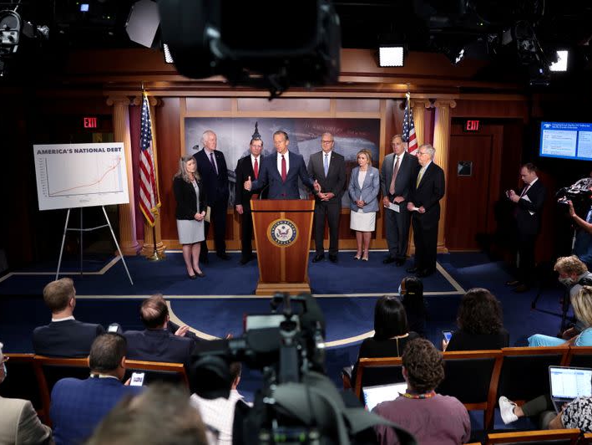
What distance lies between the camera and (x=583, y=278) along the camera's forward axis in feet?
15.1

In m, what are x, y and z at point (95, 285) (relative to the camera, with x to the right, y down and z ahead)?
(-2.56, 0.80, 7.01)

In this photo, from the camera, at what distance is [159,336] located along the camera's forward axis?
3524mm

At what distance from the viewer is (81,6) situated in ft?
15.5

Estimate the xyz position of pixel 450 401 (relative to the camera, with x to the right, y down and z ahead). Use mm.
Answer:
(703, 816, 2518)

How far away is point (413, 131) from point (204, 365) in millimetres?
7217

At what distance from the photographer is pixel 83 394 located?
2.64 m

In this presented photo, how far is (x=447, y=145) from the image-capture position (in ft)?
27.7

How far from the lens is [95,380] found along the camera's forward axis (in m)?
2.70

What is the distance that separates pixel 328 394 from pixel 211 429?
262 millimetres

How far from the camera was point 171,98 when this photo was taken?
8.46 m

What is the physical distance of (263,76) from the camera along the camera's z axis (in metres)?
1.95

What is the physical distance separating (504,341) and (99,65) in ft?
21.3

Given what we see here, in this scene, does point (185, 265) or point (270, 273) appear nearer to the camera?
point (270, 273)

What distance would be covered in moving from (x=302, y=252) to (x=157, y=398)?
5259 millimetres

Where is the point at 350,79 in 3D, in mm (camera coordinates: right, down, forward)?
(760, -1994, 7728)

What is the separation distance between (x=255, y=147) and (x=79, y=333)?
4.65 m

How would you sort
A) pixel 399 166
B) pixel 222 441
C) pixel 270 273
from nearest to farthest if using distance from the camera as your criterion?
1. pixel 222 441
2. pixel 270 273
3. pixel 399 166

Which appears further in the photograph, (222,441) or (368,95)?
(368,95)

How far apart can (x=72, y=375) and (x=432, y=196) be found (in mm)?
5233

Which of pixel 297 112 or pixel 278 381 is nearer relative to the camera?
pixel 278 381

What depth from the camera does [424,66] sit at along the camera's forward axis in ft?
25.4

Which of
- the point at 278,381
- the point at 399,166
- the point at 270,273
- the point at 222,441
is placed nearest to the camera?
the point at 278,381
